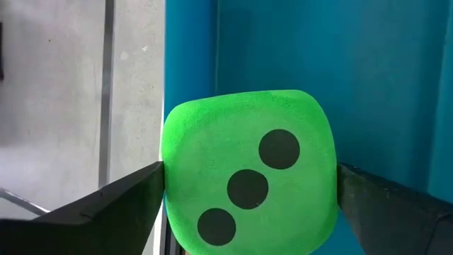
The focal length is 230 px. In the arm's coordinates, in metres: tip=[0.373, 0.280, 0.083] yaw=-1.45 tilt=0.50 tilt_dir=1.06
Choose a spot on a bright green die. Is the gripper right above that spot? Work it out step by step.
Bright green die: pixel (248, 185)
Spot straight below the gripper: (249, 169)
Gap right in the image ≈ 0.003 m
Gap up in the image ≈ -0.004 m
Image right, in the arm's axes = (cos(yaw), sin(yaw)) = (cos(-1.45), sin(-1.45)) = (0.121, -0.993)
Image up, in the arm's axes = (-sin(yaw), cos(yaw)) = (0.993, 0.121)
Move = gap right × image right + gap up × image up = 0.003 × (0.121, -0.993) + (-0.004) × (0.993, 0.121) = (-0.004, -0.003) m
Target = tip + move = (0.373, 0.280) + (-0.004, -0.003) = (0.369, 0.277) m
Length of the move = √((-0.004)² + (-0.003)²) = 0.005 m
Lined up (within 0.02 m)? 0.005 < 0.02, so yes
